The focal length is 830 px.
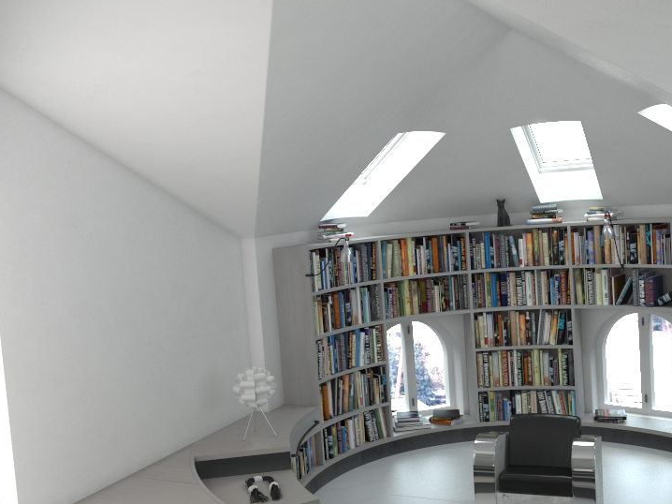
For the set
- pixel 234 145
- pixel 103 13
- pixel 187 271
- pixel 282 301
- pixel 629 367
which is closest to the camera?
pixel 103 13

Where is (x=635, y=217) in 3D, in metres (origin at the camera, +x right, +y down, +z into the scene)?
(2.76, -0.31, 7.77)

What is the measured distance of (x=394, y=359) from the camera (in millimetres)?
26311

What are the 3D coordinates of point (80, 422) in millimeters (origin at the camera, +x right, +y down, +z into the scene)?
(-1603, 1068, 5152)

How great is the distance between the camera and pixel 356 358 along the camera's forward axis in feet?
24.7

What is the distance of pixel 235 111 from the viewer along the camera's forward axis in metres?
4.67

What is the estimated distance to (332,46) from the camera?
4.42 meters

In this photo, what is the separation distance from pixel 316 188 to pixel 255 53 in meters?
2.67

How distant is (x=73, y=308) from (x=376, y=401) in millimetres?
3454

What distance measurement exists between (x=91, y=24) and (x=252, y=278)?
3272 millimetres

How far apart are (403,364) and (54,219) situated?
37.7 feet

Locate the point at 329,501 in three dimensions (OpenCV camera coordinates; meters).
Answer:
(-0.05, 2.03, 6.71)

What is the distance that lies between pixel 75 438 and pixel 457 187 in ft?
13.9

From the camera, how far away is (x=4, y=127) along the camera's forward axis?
15.4ft

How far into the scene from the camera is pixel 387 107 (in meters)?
5.90

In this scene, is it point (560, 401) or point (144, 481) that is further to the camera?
point (560, 401)

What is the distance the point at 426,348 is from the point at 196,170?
22053 millimetres

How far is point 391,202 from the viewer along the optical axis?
777 cm

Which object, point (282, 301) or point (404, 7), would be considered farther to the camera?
point (282, 301)

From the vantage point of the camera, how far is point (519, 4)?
11.4 feet

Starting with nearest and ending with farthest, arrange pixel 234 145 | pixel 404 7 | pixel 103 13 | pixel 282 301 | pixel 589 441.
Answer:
pixel 103 13 → pixel 404 7 → pixel 234 145 → pixel 589 441 → pixel 282 301

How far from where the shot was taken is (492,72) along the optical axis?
21.1 feet

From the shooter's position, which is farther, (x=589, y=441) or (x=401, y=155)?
(x=401, y=155)
